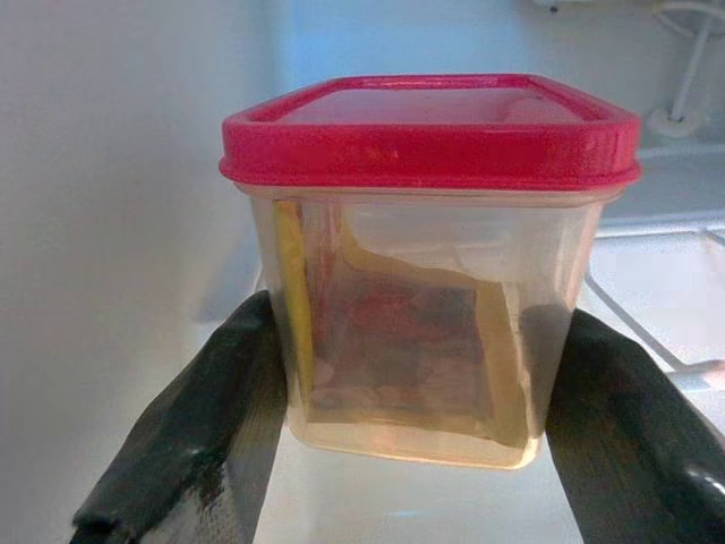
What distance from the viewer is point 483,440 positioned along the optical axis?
93 millimetres

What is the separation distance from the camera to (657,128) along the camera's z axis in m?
0.32

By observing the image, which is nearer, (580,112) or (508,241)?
(508,241)

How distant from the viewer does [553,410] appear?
84mm

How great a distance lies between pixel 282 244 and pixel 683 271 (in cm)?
18.8

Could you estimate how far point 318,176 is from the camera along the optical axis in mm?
62

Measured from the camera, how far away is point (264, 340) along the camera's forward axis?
79mm

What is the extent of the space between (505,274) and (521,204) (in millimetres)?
14

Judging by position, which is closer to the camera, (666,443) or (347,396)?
(666,443)

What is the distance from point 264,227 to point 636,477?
62mm

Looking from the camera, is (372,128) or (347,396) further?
(347,396)

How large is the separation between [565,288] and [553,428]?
0.099ft

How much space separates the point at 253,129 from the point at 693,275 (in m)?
0.20

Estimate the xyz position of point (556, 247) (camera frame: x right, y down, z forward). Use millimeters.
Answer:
(28, -3, 67)

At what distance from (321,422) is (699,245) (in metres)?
0.20

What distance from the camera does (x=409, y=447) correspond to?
9.7cm

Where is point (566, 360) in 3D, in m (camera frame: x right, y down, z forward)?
(0.034, 0.016, 0.079)

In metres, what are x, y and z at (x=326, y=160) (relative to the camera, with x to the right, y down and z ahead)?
(-0.005, -0.014, 0.060)

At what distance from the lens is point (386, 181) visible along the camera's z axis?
6.1 centimetres

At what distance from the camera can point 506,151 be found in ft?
0.19

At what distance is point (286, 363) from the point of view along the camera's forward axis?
89 millimetres
